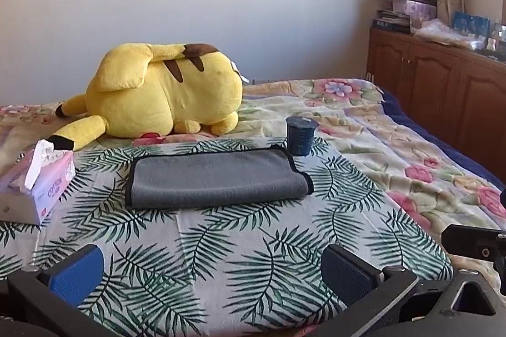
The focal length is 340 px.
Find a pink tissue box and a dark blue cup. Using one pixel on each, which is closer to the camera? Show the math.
Pink tissue box: at (37, 190), depth ~ 42.7 cm
Dark blue cup: at (300, 136), depth ~ 63.9 cm
Compare the depths: 42.7 < 63.9
Closer to the camera: pink tissue box
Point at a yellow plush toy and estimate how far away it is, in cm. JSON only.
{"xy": [166, 95], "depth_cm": 75.9}
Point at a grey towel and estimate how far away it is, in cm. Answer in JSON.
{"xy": [216, 177], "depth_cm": 55.3}
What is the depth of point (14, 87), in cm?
157.3
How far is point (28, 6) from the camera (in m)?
1.388
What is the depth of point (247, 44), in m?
1.708
